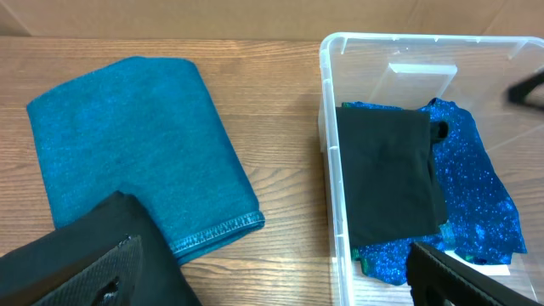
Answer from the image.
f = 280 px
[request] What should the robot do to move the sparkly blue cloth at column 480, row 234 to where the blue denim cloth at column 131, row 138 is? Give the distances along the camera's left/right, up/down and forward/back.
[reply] Left by 425 mm / up by 114 mm / forward by 29 mm
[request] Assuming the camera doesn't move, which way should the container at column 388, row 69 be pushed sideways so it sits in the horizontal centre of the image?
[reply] Left
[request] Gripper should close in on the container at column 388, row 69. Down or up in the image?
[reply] Up
